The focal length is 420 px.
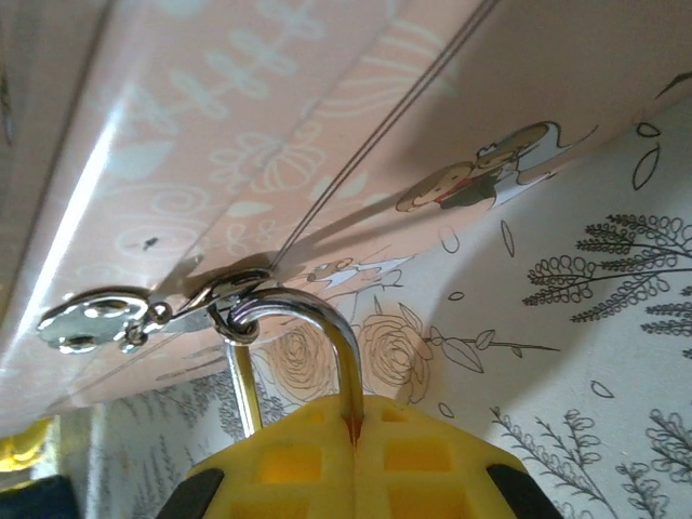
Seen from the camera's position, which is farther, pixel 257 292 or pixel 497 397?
pixel 497 397

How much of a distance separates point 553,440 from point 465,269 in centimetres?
4.2

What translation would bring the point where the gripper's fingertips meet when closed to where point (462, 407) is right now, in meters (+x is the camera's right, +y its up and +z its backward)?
(0.027, -0.001, -0.012)

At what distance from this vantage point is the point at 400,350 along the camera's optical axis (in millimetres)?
118

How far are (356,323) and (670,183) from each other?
0.276 ft

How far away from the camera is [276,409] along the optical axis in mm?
159

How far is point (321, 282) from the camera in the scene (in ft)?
0.333

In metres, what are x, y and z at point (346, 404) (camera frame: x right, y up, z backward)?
(-0.001, -0.029, -0.083)

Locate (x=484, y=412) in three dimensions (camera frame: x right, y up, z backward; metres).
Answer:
(0.033, -0.037, -0.101)

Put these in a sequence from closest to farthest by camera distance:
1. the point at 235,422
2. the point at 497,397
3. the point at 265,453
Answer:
the point at 265,453
the point at 497,397
the point at 235,422

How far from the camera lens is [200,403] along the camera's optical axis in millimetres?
200

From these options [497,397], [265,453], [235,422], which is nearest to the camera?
[265,453]

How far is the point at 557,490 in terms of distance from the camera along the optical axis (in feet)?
0.296

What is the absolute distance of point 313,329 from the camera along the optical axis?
0.142m

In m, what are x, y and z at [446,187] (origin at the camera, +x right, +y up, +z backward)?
(0.017, 0.012, -0.073)

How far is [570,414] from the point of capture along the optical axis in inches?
3.45

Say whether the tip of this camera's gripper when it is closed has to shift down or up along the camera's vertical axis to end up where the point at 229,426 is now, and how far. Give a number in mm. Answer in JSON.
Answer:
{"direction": "down", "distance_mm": 37}

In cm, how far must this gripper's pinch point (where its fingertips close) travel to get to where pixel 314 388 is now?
5.2

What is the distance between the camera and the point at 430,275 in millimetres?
110

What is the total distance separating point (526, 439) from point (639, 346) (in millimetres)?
32

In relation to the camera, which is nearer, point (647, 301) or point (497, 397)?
point (647, 301)

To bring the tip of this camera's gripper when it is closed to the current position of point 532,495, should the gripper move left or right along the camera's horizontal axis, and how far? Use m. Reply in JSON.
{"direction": "right", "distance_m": 0.023}

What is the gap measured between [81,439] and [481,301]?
0.383 metres

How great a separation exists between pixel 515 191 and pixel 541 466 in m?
0.061

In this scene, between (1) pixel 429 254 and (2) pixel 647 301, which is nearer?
(2) pixel 647 301

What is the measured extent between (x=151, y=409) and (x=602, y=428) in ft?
0.768

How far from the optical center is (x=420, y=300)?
11.2 cm
